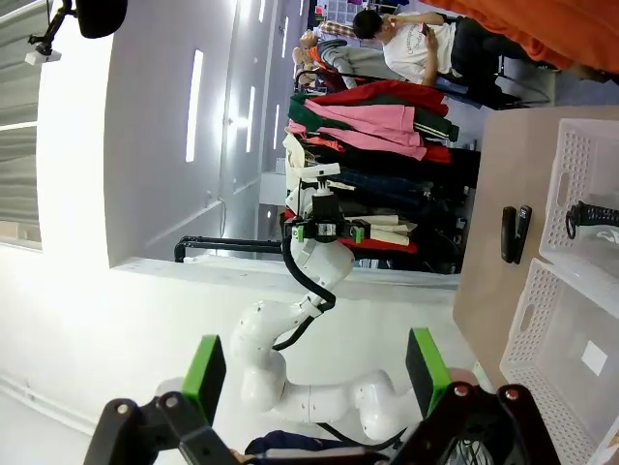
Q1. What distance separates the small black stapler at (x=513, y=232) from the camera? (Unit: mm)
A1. 619 millimetres

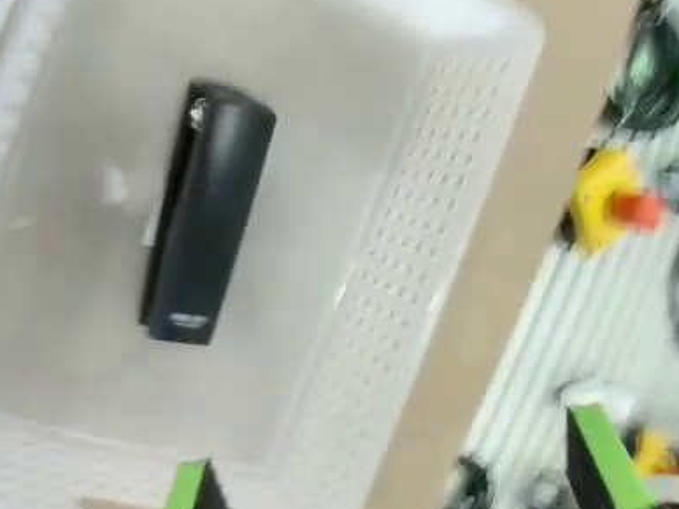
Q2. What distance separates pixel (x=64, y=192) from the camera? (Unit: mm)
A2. 277 millimetres

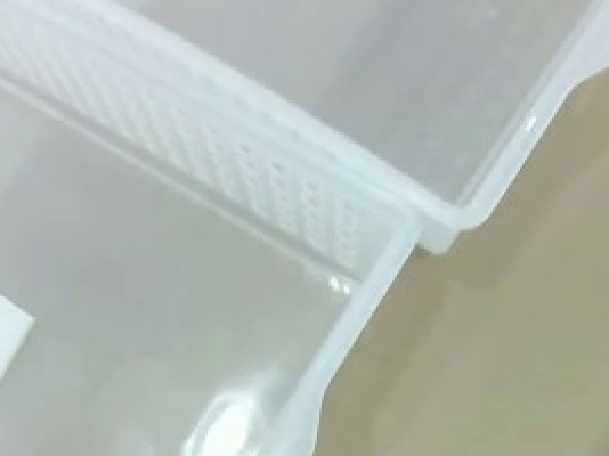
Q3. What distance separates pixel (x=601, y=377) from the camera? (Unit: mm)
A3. 278 millimetres

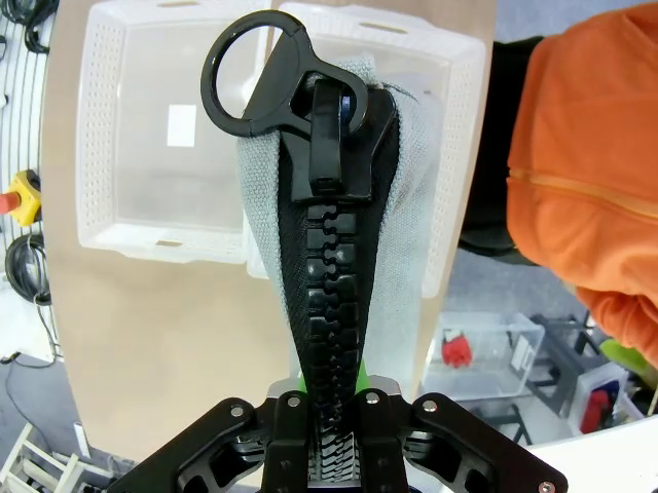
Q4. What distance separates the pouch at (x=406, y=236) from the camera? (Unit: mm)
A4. 121 millimetres

